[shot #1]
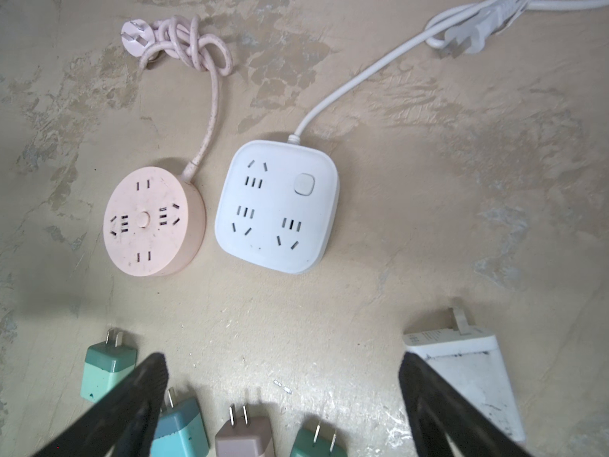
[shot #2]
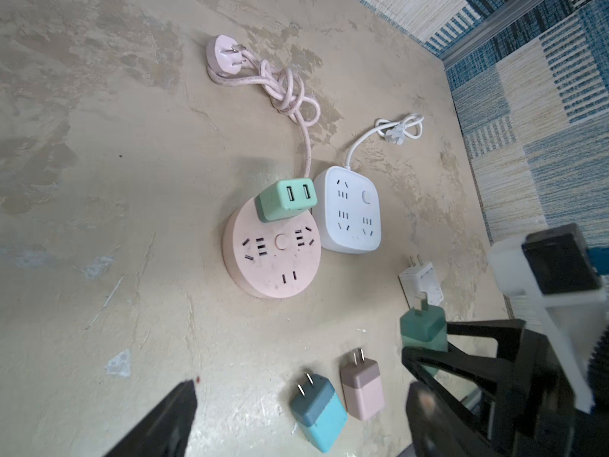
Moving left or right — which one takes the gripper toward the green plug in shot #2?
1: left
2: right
2
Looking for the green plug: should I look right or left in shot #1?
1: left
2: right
1
